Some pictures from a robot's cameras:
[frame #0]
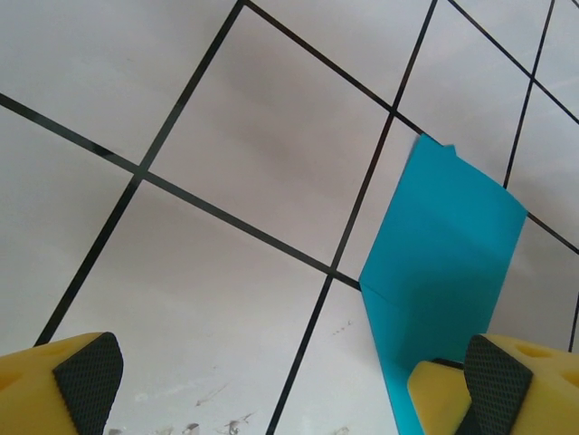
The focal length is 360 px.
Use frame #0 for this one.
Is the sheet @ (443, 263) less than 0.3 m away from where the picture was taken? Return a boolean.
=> True
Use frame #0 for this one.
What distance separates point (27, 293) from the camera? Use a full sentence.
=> The range from the camera to point (27, 293) is 0.127 m.
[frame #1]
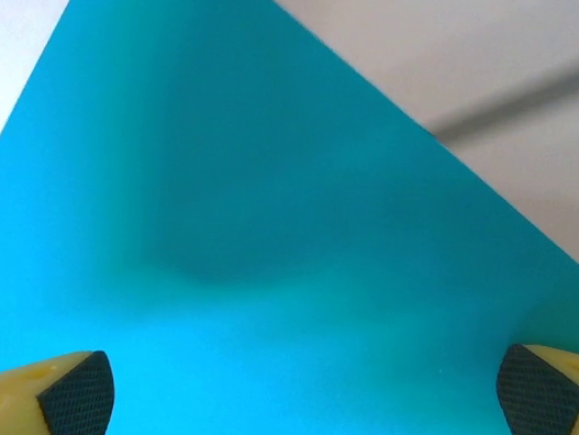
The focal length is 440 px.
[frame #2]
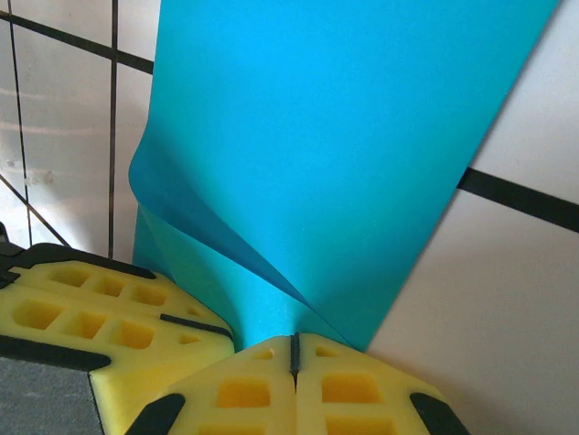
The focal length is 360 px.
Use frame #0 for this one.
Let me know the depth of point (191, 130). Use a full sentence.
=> Point (191, 130) appears at a camera distance of 0.157 m.
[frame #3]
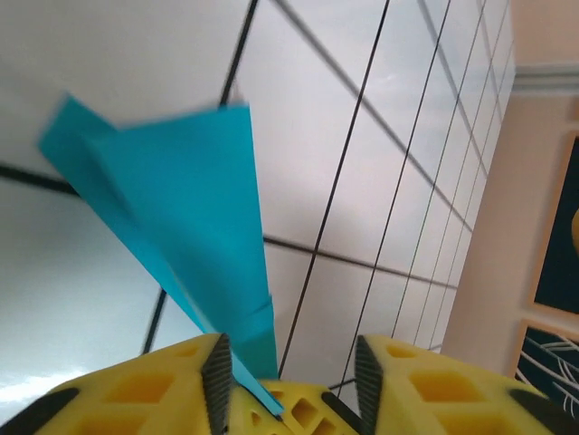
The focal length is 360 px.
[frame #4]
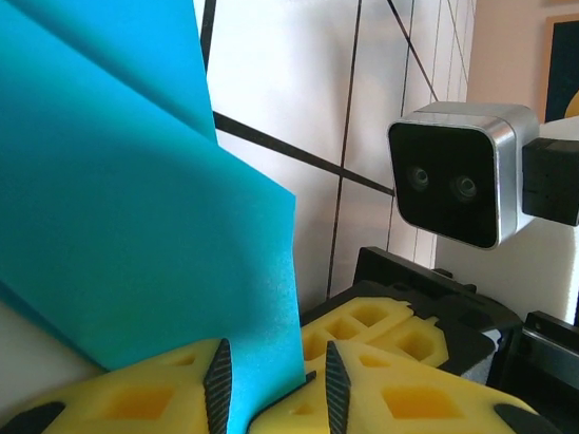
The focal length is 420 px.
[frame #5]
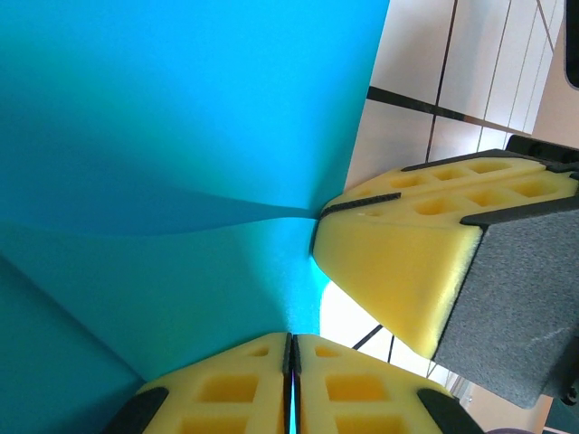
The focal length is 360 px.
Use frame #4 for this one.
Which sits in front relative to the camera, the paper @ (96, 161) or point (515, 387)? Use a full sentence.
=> Of the paper @ (96, 161) and point (515, 387), nearest the camera position is the paper @ (96, 161).
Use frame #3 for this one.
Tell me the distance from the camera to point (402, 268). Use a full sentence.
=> The z-distance from the camera to point (402, 268) is 0.356 m.
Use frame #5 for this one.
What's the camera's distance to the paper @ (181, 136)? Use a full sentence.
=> Seen from the camera, the paper @ (181, 136) lies at a depth of 0.061 m.
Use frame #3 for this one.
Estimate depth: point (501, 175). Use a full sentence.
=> The camera is separated from point (501, 175) by 0.672 m.
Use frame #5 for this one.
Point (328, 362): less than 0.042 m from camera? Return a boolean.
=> False
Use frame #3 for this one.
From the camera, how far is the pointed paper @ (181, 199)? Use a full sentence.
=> In camera coordinates, the pointed paper @ (181, 199) has a depth of 0.134 m.
